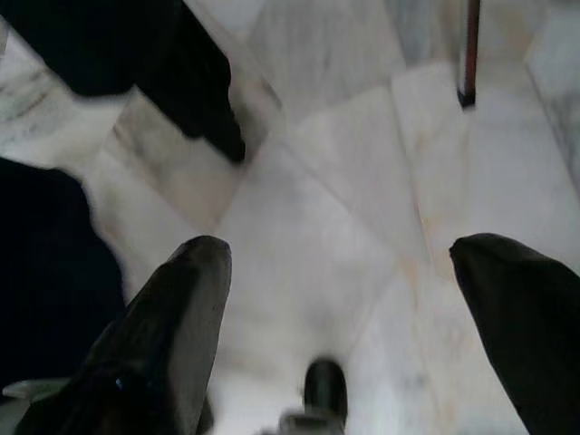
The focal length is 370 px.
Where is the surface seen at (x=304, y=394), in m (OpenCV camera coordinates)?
(0.024, 0.297, 0.591)

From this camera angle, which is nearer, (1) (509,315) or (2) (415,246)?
(1) (509,315)

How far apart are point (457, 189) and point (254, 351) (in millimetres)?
443

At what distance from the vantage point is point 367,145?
633 millimetres

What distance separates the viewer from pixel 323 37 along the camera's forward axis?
0.66 m

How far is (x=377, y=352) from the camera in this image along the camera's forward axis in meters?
0.60

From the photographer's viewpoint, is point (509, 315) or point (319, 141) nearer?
point (509, 315)

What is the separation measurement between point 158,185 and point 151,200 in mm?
31

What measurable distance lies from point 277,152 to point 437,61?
1.031 feet

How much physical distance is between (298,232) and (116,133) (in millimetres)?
404

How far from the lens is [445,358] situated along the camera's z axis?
58.4 cm

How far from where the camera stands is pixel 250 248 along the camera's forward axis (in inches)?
25.49

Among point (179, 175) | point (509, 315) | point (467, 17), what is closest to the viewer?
point (509, 315)

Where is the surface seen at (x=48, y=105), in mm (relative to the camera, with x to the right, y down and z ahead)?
(-496, -219, 744)

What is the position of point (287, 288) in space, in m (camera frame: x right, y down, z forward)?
(-0.005, 0.132, 0.633)

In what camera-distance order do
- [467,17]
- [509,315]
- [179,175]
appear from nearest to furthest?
1. [509,315]
2. [467,17]
3. [179,175]

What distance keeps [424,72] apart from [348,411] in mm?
590

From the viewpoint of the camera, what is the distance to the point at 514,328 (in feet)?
0.25

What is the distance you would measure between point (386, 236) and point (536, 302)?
56.0 centimetres

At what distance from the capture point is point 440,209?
607 mm

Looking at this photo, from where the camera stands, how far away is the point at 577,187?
58.1cm

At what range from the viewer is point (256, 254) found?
645 mm

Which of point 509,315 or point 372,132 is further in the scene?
point 372,132
